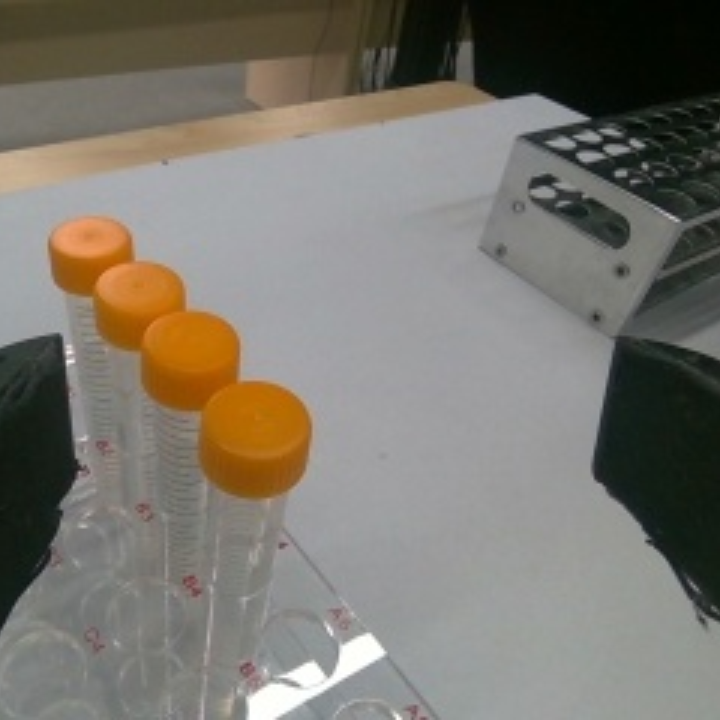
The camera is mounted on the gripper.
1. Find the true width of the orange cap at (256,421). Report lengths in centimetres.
2.0 cm.
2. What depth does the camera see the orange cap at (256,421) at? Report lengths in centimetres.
12.0 cm.
